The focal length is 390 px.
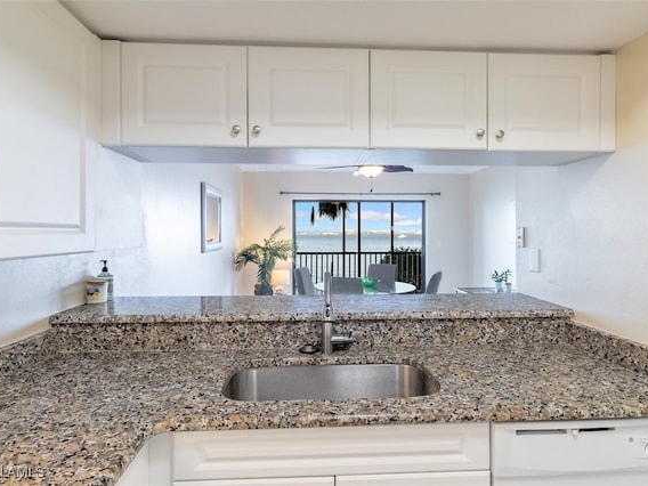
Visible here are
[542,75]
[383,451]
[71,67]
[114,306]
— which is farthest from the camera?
[114,306]

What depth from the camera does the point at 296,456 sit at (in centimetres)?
103

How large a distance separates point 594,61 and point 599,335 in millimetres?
1056

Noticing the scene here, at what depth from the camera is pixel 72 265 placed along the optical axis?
1610mm

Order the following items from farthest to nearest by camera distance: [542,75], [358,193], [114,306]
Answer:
1. [358,193]
2. [114,306]
3. [542,75]

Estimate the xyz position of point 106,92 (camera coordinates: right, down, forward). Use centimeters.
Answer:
(-77, -53, 139)

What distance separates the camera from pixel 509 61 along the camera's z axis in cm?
143

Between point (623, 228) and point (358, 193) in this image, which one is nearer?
point (623, 228)

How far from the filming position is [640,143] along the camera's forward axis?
52.7 inches

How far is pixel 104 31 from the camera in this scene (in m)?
1.36

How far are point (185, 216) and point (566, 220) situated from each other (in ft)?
9.05

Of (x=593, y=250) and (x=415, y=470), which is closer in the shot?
(x=415, y=470)

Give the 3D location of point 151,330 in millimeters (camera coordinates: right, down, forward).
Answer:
(-692, 350, 1558)

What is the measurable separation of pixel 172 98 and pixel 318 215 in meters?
5.17

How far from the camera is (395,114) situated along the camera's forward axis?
1.42 meters

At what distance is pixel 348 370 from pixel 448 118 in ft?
3.33

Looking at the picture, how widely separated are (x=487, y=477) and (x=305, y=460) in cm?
50

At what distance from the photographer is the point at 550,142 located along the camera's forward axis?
1.44 meters

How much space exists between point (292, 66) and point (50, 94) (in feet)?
2.49

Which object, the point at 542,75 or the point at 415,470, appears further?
the point at 542,75

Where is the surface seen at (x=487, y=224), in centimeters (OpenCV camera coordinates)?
(245, -28, 572)

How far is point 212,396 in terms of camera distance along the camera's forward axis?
1.11m

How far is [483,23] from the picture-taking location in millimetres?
1280
